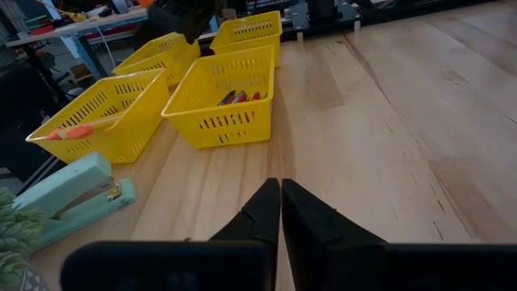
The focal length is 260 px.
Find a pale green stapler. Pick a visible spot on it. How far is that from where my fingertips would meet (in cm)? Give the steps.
Where the fingertips would meet: at (284, 193), depth ≈ 11.0 cm
Pale green stapler: at (77, 195), depth ≈ 22.5 cm
Ahead = object depth - fingertip depth = 22.5 - 11.0 = 11.5 cm
Right of the fingertips ≈ -16.8 cm
Down from the fingertips ≈ 2.2 cm
Straight-line distance = √(ahead² + right² + down²) = √(11.5² + (-16.8)² + 2.2²) = 20.5 cm
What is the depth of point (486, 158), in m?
0.212
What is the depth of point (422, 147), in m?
0.234
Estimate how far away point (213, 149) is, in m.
0.292
